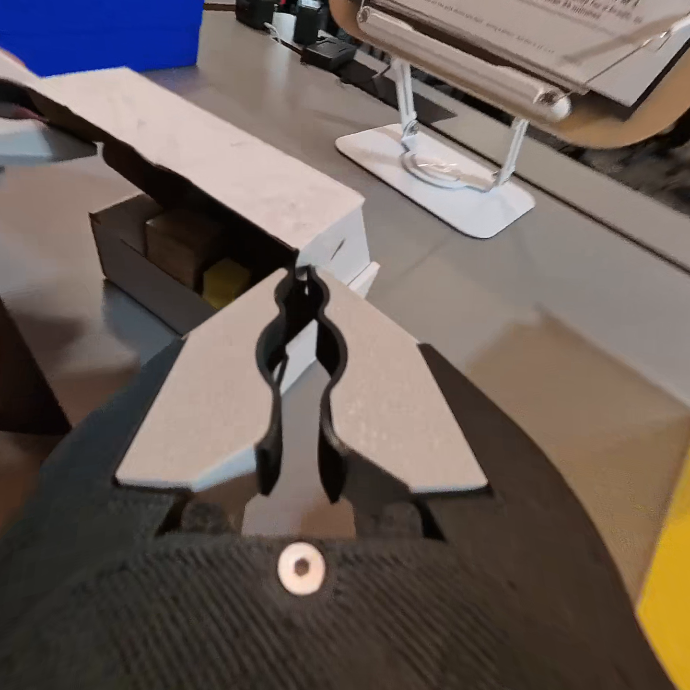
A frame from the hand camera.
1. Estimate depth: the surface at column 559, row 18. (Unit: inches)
11.2 inches.
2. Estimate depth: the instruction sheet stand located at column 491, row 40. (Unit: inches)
12.0 inches.
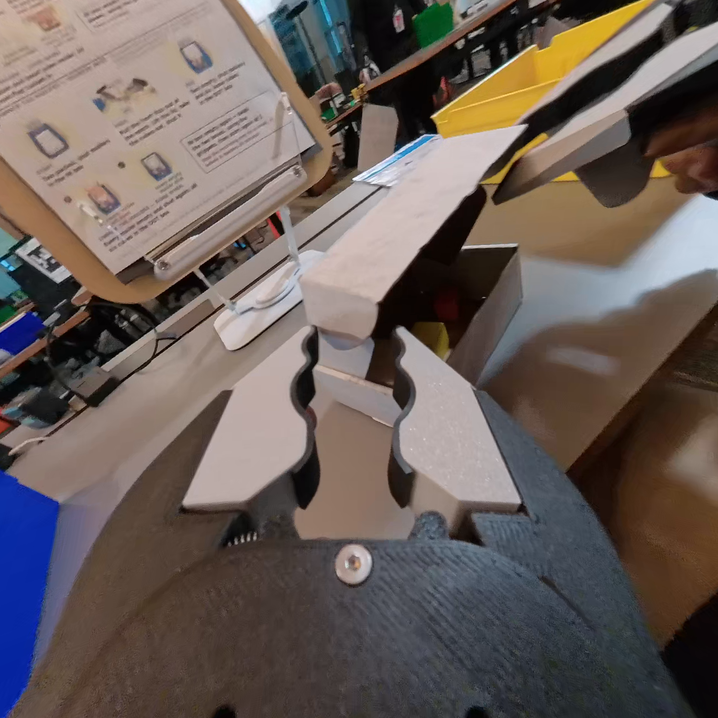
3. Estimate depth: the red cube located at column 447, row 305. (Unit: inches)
10.4 inches.
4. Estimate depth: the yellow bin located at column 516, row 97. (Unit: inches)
12.8 inches.
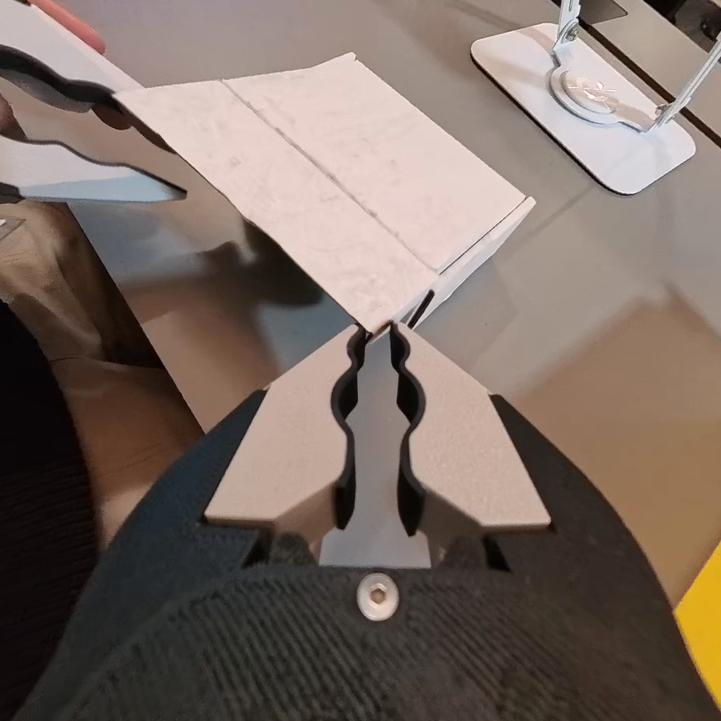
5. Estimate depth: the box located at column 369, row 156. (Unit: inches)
7.2 inches.
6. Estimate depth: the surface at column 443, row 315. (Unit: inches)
9.0 inches.
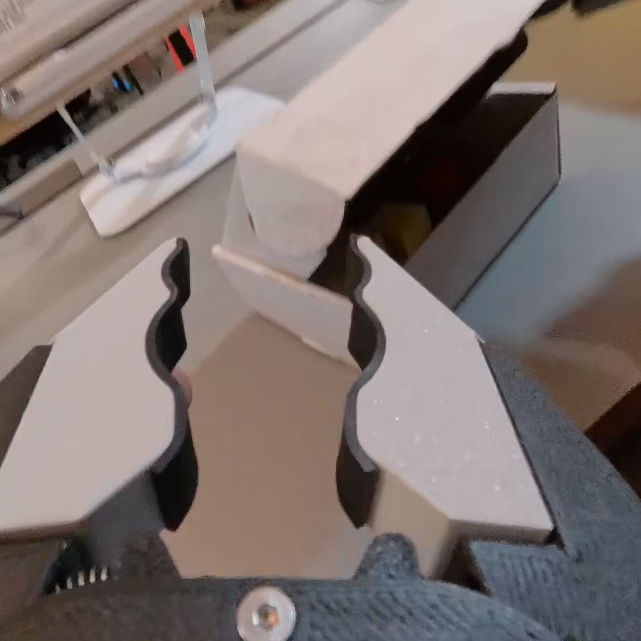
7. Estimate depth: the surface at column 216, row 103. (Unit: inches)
20.4 inches.
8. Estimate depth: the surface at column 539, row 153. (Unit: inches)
9.6 inches.
